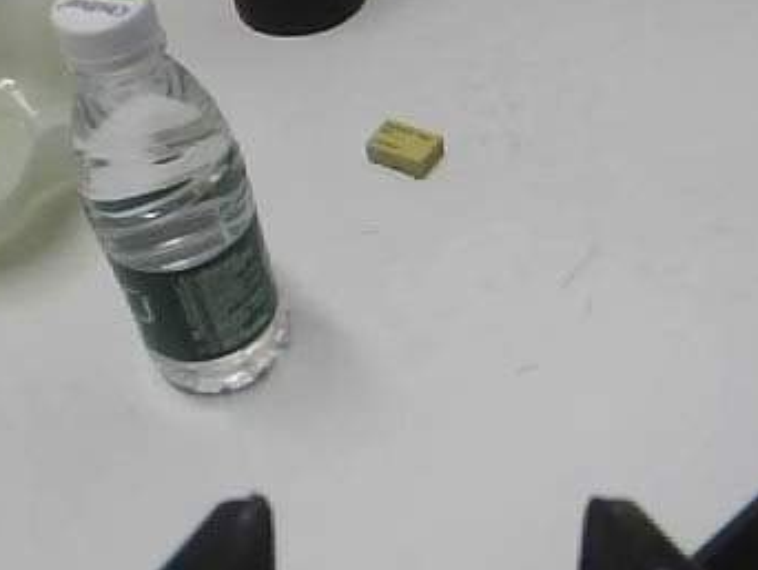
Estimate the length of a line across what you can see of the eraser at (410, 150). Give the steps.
Actual size ≈ 3.6 cm
Edge pixels: (370, 137), (439, 160)
Size in pixels = √((439 − 370)² + (160 − 137)²) = 73 px
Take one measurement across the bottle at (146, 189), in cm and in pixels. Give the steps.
Actual size ≈ 5.6 cm
Edge pixels: (86, 206), (244, 163)
Size in pixels = √((244 − 86)² + (206 − 163)²) = 164 px
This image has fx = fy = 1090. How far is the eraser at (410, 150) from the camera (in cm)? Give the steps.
Distance = focal length × actual size / size in pixels = 1090 × 3.6 / 73 = 53.8 cm
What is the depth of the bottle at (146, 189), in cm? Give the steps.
Distance = focal length × actual size / size in pixels = 1090 × 5.6 / 164 = 37.2 cm
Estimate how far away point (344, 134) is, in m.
0.548
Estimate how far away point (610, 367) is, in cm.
43.6
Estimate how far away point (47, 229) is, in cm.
52.2
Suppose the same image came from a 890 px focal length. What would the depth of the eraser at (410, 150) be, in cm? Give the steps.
Distance = focal length × actual size / size in pixels = 890 × 3.6 / 73 = 43.9 cm
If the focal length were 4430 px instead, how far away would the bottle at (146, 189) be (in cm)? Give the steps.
Distance = focal length × actual size / size in pixels = 4430 × 5.6 / 164 = 151.3 cm
